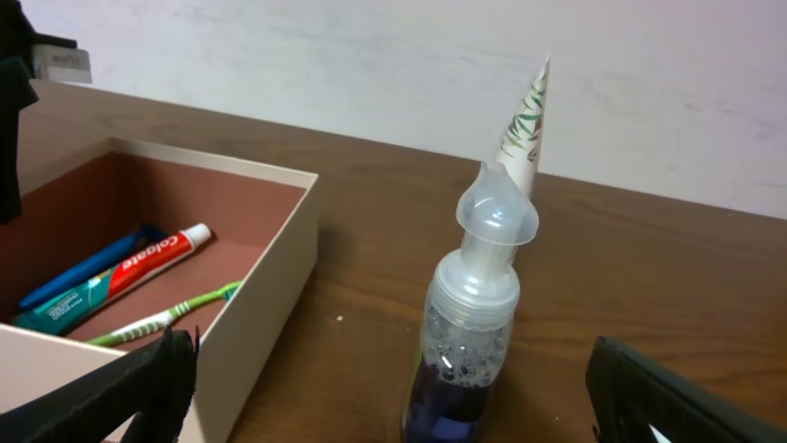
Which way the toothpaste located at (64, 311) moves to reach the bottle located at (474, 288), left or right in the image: right.
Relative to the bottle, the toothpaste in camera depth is farther.
